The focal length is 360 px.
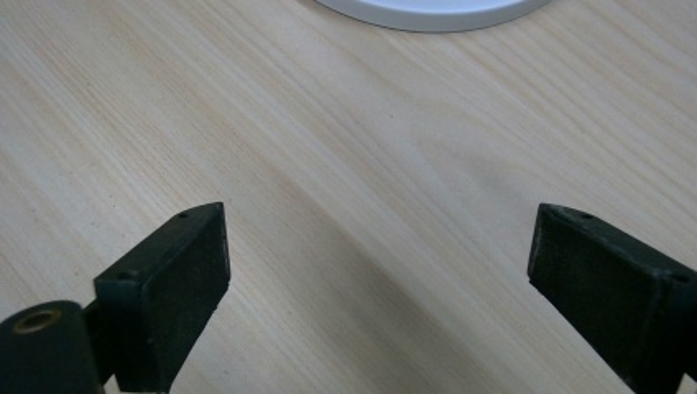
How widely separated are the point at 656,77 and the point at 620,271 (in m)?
0.15

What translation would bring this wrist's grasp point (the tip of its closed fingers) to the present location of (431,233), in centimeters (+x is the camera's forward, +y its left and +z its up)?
(4.0, -2.7, -0.9)

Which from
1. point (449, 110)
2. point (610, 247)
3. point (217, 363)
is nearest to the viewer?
point (610, 247)

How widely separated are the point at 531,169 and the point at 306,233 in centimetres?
10.4

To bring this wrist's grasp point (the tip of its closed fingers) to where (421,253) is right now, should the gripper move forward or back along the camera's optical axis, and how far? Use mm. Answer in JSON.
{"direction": "forward", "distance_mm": 38}

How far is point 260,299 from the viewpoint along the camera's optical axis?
0.15 metres

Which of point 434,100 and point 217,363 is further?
point 434,100

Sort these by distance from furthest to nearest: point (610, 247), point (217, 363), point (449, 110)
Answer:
point (449, 110), point (217, 363), point (610, 247)

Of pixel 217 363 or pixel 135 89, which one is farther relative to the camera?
pixel 135 89

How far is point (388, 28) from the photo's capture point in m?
0.17

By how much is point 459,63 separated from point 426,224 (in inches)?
3.13

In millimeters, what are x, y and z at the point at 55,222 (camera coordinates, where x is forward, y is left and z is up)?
(152, 126, -11)

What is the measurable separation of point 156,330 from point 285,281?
0.09 metres

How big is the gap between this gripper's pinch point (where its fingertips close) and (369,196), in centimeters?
4.4

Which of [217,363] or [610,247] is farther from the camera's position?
[217,363]

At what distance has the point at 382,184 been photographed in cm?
15.7

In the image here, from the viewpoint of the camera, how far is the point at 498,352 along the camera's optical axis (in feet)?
0.47

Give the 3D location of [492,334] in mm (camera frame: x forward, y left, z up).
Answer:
(144, -59, -56)

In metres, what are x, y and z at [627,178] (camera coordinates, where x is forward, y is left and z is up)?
(0.158, -0.125, 0.008)

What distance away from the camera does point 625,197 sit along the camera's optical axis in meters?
0.16

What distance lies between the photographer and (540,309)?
5.76 inches

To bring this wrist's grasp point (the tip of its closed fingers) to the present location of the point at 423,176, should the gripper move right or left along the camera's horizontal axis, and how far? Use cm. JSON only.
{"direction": "right", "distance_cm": 2.4}

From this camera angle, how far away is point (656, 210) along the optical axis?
156mm

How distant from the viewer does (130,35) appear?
0.562 ft

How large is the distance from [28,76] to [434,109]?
190mm

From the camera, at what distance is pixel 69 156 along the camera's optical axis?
0.519 ft
